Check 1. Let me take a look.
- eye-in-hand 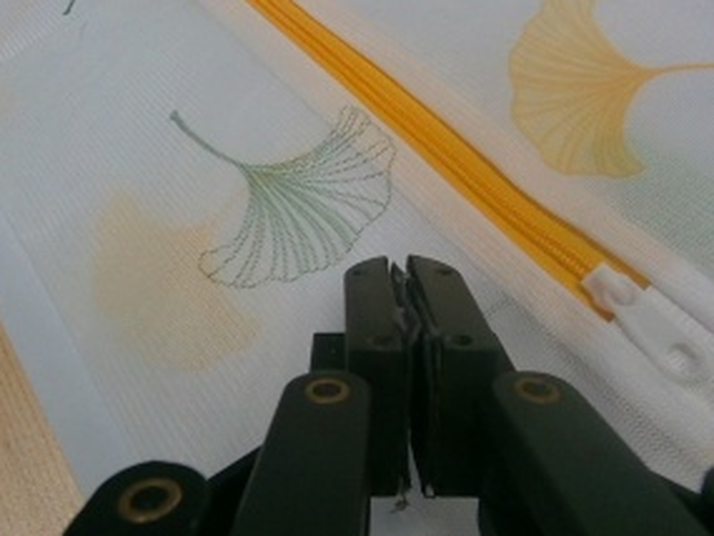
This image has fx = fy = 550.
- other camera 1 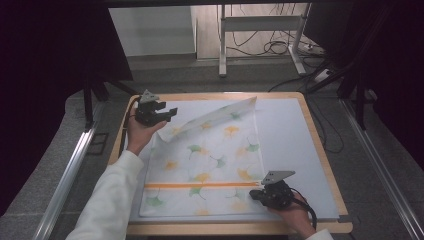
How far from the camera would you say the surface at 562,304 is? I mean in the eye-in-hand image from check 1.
Looking through the camera, the surface at 562,304 is about 0.104 metres away.
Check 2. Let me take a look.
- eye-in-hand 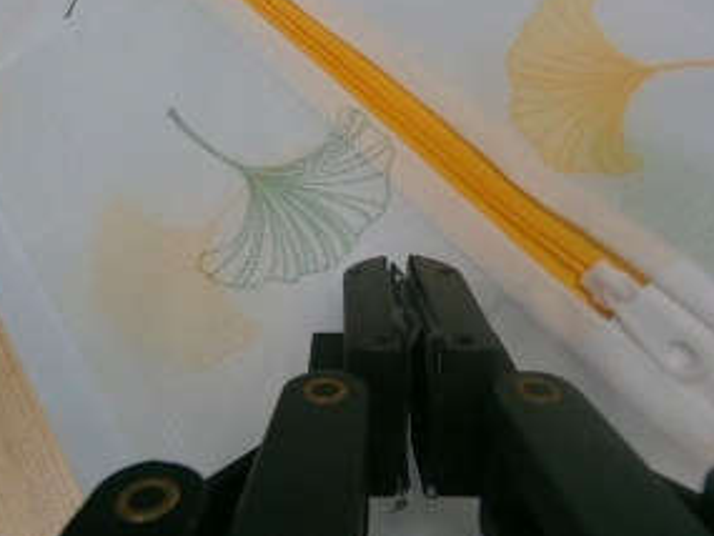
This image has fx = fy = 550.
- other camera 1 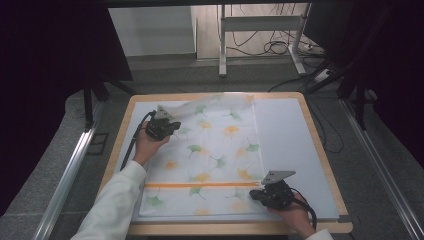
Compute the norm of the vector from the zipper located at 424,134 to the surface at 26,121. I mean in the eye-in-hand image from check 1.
The estimated distance from the surface at 26,121 to the zipper located at 424,134 is 0.110 metres.
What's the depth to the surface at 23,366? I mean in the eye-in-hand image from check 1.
Along the camera's viewing axis, the surface at 23,366 is 0.122 metres out.
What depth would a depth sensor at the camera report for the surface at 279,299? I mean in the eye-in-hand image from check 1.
In camera coordinates, the surface at 279,299 has a depth of 0.114 metres.
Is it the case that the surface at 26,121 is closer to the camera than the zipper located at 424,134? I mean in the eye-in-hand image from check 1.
No.
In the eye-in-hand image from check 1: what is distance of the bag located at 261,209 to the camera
Along the camera's viewing axis, the bag located at 261,209 is 0.124 metres out.
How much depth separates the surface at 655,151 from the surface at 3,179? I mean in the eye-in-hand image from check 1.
Along the optical axis, the surface at 3,179 is offset behind the surface at 655,151 by 0.026 metres.
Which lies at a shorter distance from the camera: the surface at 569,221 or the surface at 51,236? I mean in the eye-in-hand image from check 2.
Looking at the surface at 569,221 and the surface at 51,236, the camera sits closer to the surface at 569,221.
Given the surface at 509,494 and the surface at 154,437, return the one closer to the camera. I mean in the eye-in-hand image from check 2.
When the surface at 509,494 and the surface at 154,437 are compared by distance to the camera, the closer is the surface at 509,494.
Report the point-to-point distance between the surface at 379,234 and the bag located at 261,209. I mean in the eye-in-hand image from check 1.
The distance separating the surface at 379,234 and the bag located at 261,209 is roughly 0.028 metres.
